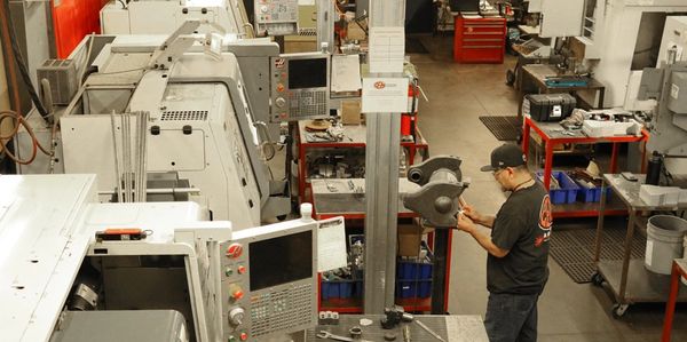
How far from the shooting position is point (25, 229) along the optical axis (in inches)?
106

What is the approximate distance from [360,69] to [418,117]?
3130mm

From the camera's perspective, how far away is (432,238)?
19.3 ft

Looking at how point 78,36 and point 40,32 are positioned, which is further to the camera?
point 78,36

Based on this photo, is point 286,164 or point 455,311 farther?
point 286,164

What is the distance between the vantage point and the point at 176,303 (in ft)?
10.0

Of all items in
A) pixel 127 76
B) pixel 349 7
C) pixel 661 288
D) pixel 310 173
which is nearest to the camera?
pixel 127 76

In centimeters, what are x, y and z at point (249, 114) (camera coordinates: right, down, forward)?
(-58, -34, 521)

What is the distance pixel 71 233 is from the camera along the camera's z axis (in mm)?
2727

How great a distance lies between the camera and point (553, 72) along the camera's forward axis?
874cm

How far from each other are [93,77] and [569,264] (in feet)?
12.7

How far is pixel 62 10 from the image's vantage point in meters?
7.11

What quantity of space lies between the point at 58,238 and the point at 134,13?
15.2 feet

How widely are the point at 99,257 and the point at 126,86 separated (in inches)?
72.3

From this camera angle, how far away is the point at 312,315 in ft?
11.3

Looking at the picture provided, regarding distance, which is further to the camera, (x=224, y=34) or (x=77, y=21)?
(x=77, y=21)

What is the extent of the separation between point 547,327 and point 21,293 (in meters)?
4.14

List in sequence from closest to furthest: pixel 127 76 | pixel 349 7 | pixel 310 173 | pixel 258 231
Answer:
pixel 258 231 → pixel 127 76 → pixel 310 173 → pixel 349 7

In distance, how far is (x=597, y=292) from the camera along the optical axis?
20.4 ft

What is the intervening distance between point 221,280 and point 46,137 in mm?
1722

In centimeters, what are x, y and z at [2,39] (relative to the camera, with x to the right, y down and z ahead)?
(-227, -88, 570)

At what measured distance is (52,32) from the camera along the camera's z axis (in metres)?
6.76

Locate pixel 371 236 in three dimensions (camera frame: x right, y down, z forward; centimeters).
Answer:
(17, 39, 509)
